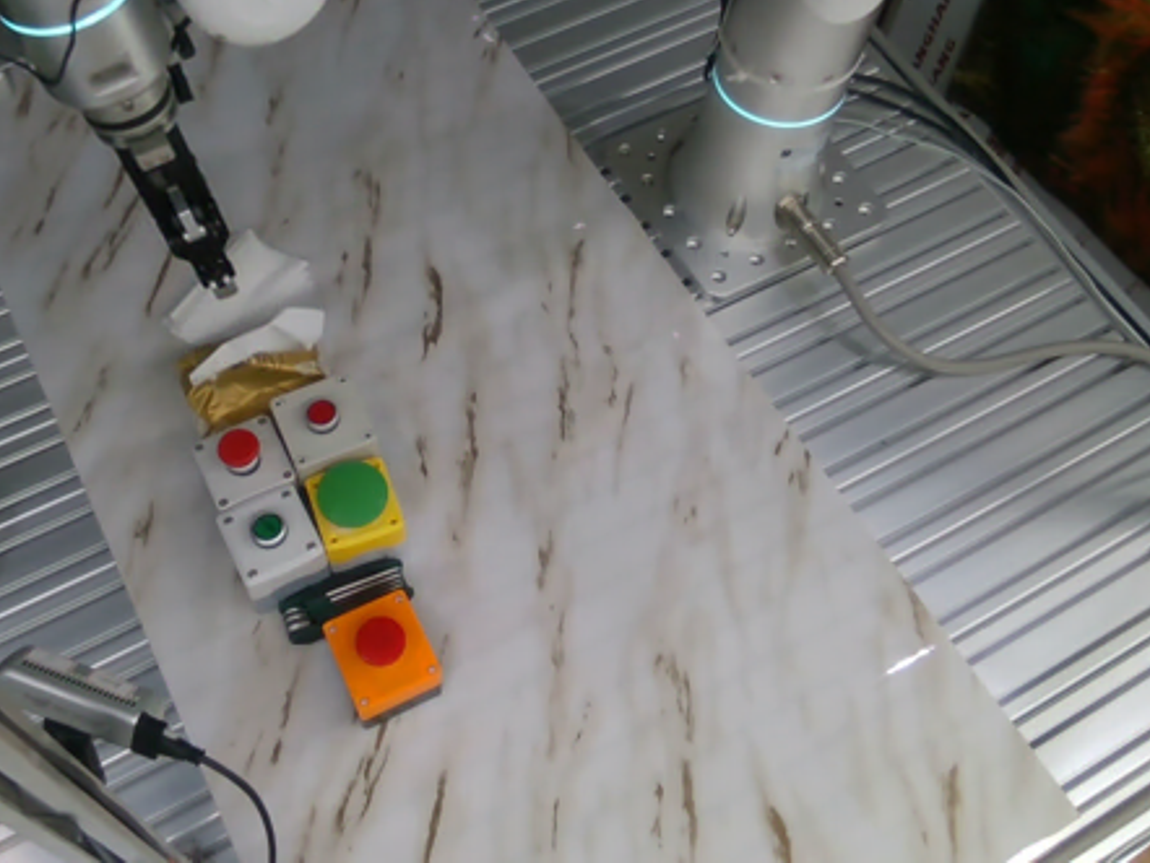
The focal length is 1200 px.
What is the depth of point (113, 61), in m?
0.823
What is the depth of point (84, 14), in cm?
78.6
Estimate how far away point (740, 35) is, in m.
1.039
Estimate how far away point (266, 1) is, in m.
0.708
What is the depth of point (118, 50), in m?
0.820
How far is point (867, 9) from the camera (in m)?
0.987
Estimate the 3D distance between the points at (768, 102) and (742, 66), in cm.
4.1
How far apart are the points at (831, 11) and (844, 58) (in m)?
0.071
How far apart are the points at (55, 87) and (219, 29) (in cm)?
18.9
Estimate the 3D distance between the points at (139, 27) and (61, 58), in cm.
5.7
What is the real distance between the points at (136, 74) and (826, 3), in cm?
54.0
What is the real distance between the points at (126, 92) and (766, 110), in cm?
56.0
